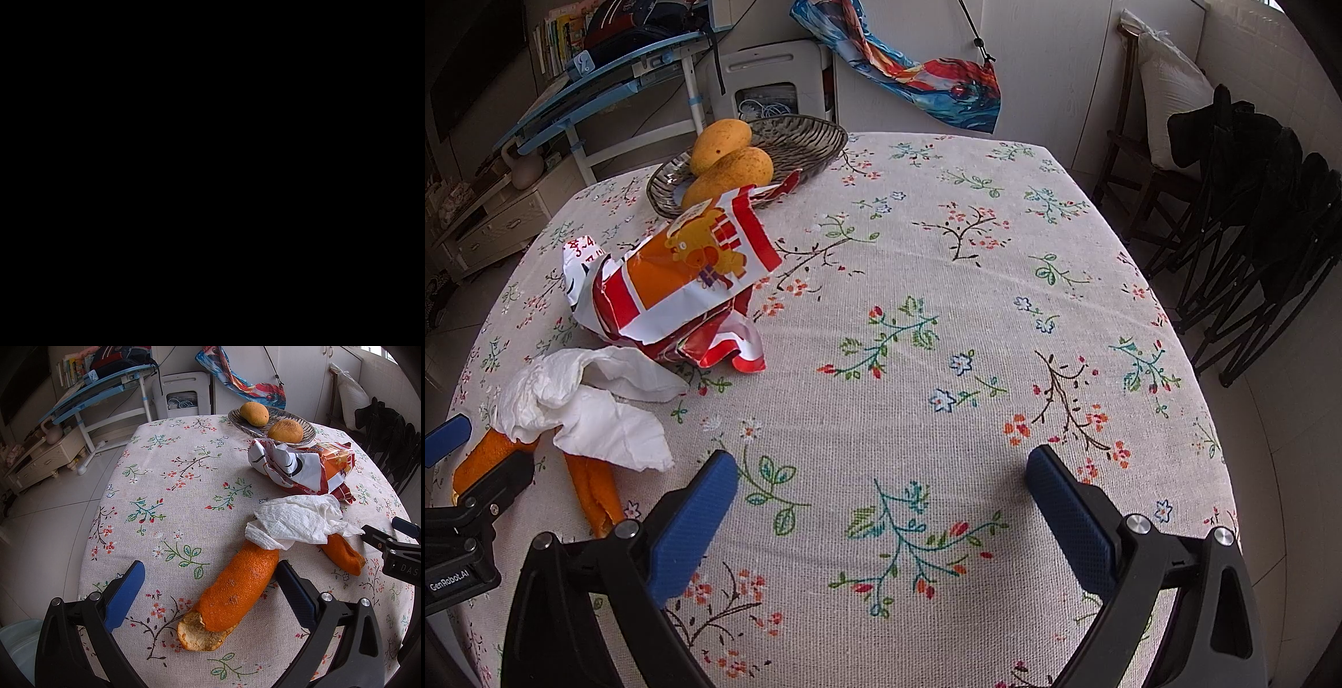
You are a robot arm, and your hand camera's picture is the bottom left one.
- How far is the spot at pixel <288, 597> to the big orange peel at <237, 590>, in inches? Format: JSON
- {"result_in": 1.4}
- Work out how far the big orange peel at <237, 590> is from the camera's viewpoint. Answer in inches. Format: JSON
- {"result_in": 3.3}
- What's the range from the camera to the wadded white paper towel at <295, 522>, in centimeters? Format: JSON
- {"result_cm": 9.4}
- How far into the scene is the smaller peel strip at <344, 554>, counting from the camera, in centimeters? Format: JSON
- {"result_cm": 9.6}
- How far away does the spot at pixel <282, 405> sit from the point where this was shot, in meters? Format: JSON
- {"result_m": 0.805}
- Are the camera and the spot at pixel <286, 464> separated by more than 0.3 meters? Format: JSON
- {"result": false}
